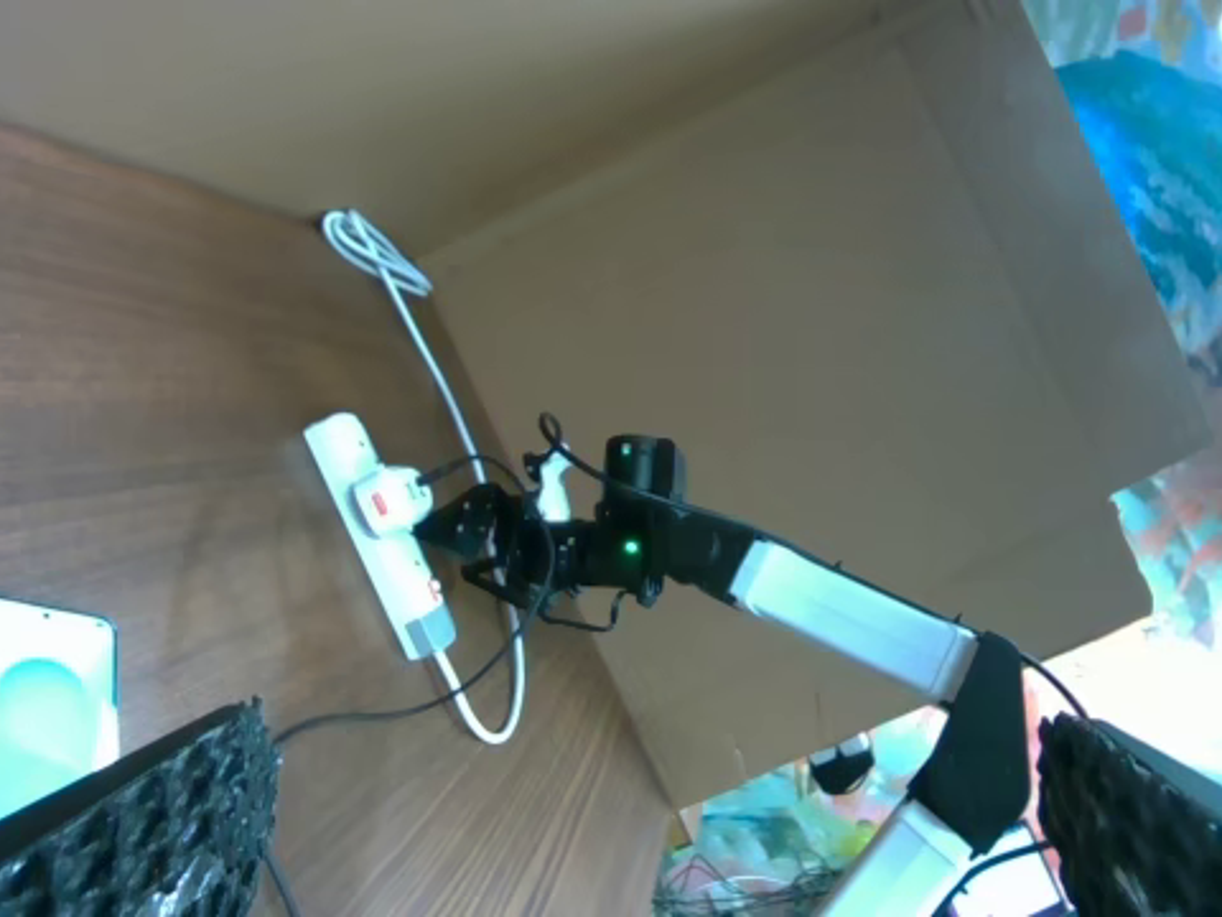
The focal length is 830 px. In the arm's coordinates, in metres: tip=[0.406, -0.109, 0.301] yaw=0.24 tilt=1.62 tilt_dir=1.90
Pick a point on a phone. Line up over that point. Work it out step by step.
Phone: pixel (26, 727)
Going straight down, the gripper lands: left of the image
Error right in the image ~ 0.014 m
Error up in the image ~ 0.201 m
Image right, in the arm's axes = (cos(yaw), sin(yaw)) = (cos(0.24), sin(0.24)) = (0.971, 0.238)
Image up, in the arm's axes = (-sin(yaw), cos(yaw)) = (-0.238, 0.971)
Move = error right * image right + error up * image up = 0.014 * (0.971, 0.238) + 0.201 * (-0.238, 0.971) = (-0.034, 0.199) m
Target = tip + move = (0.406, -0.109) + (-0.034, 0.199) = (0.372, 0.090) m
Length of the move = sqrt((-0.034)**2 + 0.199**2) = 0.202 m
Lined up before the move (within 0.02 m)? 0.202 >= 0.02, so no
